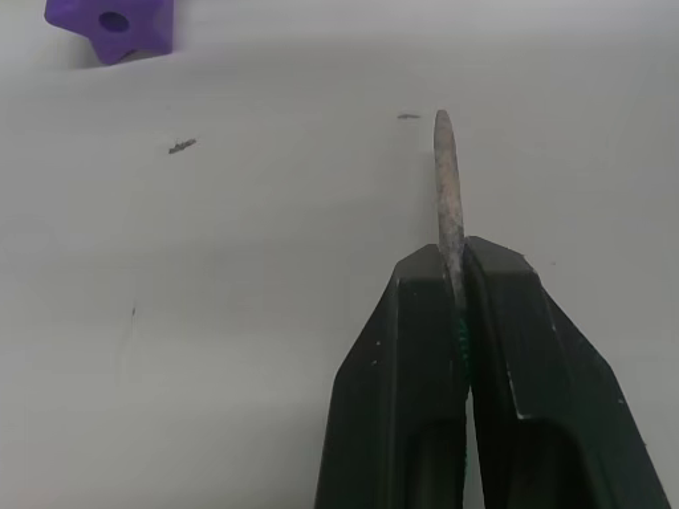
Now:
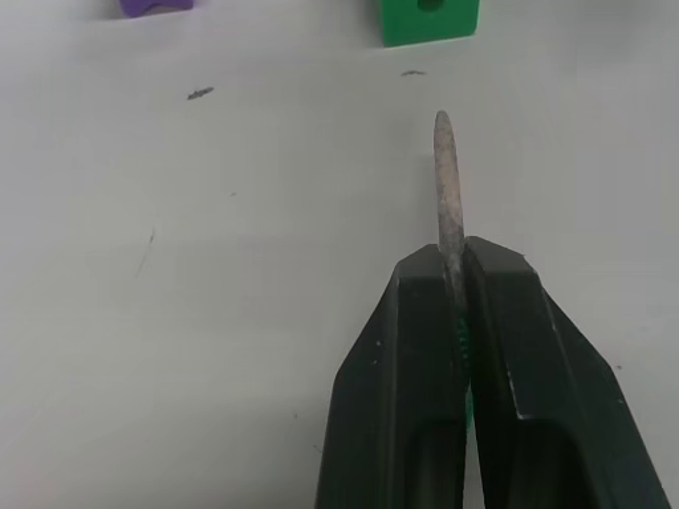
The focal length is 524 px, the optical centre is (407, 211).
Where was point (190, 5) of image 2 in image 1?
[169, 50]
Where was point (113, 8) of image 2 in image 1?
[87, 57]
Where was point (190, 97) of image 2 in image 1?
[172, 150]
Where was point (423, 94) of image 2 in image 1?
[420, 139]
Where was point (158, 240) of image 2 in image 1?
[141, 315]
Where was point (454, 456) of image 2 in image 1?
on the gripper
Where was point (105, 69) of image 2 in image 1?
[81, 123]
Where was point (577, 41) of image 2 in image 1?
[581, 74]
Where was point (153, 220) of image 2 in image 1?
[134, 292]
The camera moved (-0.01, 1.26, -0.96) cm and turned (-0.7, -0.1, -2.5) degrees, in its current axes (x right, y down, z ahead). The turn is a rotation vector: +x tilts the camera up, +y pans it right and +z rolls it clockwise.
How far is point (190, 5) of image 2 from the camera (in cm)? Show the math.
Same point in image 1: (169, 50)
Lens distortion: small
With the camera's turn undone = (169, 50) rotated by (0.7, 0.1, 2.5) degrees = (177, 33)
Shift in y = 33 - 5 = 28 px
Pixels from centre = 33 - 211 = -178 px
Depth = (focal length * move down - pixels from centre * move ahead) / shift = (524 * 1.26 - (-178) * (-0.96)) / 28 = (660.24 - 170.88) / 28 = 489.36 / 28 = 17.5 cm
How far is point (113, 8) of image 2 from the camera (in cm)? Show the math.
Same point in image 1: (87, 57)
Lens distortion: small
With the camera's turn undone = (87, 57) rotated by (0.7, 0.1, 2.5) degrees = (94, 36)
Shift in y = 36 - 8 = 28 px
Pixels from centre = 36 - 211 = -175 px
Depth = (focal length * move down - pixels from centre * move ahead) / shift = (524 * 1.26 - (-175) * (-0.96)) / 28 = (660.24 - 168) / 28 = 492.24 / 28 = 17.6 cm
